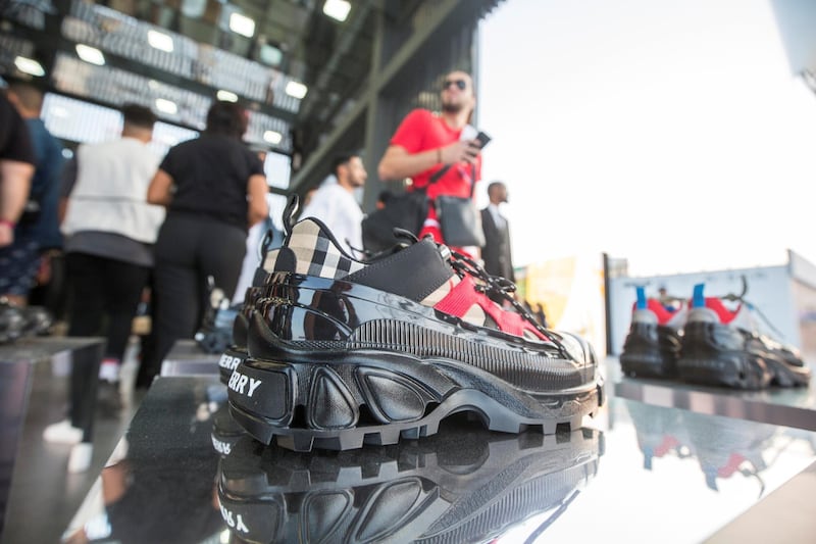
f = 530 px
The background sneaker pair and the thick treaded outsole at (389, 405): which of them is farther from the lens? the background sneaker pair
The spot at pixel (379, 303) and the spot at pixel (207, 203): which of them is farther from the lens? the spot at pixel (207, 203)
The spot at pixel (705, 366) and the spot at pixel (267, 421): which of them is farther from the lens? the spot at pixel (705, 366)
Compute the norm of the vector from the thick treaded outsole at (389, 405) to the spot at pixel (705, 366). 680 millimetres
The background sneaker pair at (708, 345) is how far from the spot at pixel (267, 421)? 767 millimetres
